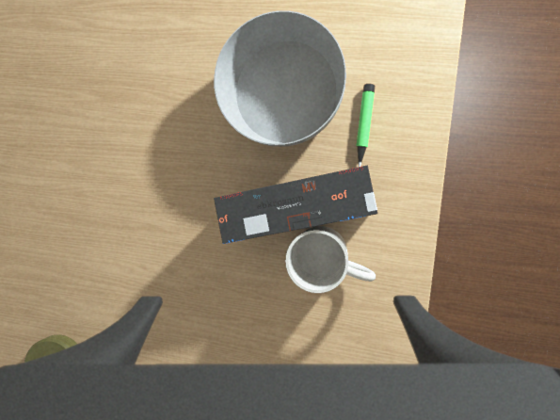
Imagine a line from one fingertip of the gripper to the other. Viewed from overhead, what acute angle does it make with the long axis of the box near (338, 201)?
11°

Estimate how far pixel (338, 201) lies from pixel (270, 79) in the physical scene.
209 millimeters

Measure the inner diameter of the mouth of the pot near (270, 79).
159 millimeters

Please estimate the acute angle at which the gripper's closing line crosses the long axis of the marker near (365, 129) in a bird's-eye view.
83°

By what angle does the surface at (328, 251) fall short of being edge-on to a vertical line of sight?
90°

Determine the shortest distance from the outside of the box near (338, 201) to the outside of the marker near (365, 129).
5 millimeters

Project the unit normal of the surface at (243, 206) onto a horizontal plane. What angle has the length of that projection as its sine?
0°

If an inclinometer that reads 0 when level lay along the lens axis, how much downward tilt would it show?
81°

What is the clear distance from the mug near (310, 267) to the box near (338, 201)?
4 millimeters

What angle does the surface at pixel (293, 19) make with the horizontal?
86°

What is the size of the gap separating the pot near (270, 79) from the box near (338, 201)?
47 millimeters

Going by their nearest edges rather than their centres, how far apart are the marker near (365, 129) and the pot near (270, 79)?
30 millimeters

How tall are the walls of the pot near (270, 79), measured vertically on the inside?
60 millimeters

